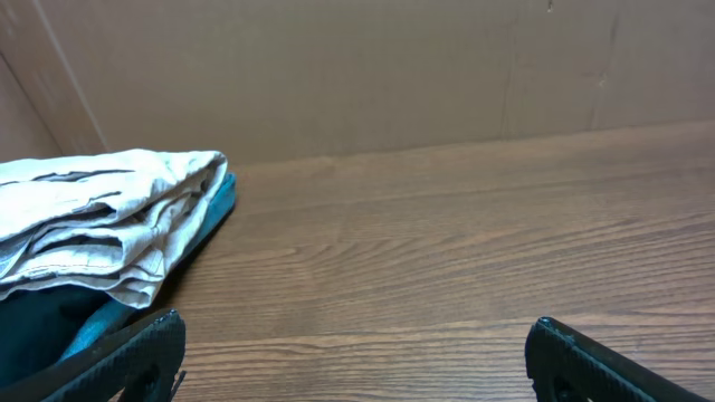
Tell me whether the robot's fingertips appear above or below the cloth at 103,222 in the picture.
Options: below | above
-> below
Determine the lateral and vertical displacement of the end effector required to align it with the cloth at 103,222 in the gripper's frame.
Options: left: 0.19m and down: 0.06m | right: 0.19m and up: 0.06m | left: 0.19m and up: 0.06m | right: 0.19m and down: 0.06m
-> left: 0.19m and down: 0.06m
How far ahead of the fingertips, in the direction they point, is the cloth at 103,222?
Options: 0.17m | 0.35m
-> 0.17m
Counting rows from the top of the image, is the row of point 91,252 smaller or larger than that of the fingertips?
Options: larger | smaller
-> smaller
